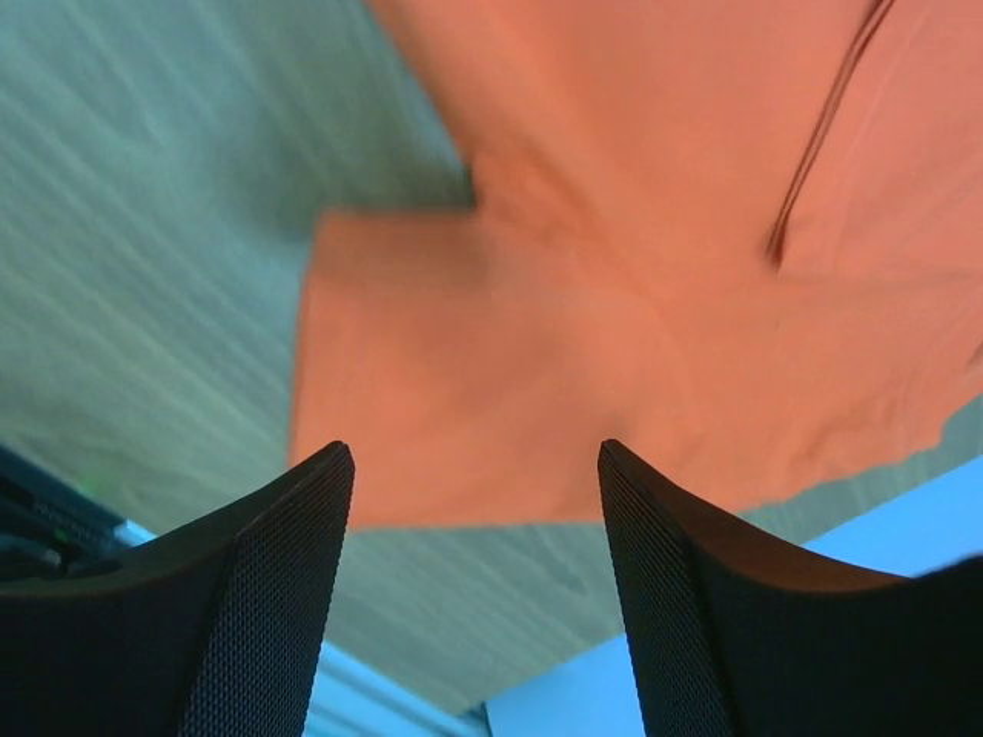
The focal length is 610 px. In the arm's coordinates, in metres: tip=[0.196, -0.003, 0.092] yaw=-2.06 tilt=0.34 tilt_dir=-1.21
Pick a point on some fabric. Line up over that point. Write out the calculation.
Fabric: pixel (714, 261)
Where the gripper would land: (433, 319)
Offset right in the image ≈ 0.104 m
Offset up in the image ≈ 0.007 m
Image right, in the arm's axes = (cos(yaw), sin(yaw)) = (cos(-2.06), sin(-2.06)) = (-0.470, -0.883)
Image up, in the arm's axes = (-sin(yaw), cos(yaw)) = (0.883, -0.470)
Move = offset right × image right + offset up × image up = 0.104 × (-0.470, -0.883) + 0.007 × (0.883, -0.470) = (-0.043, -0.095) m
New position = tip + move = (0.196, -0.003) + (-0.043, -0.095) = (0.153, -0.098) m
Distance to move = √((-0.043)² + (-0.095)²) = 0.104 m
Already lined up (within 0.02 m)? 0.104 ≥ 0.02, so no
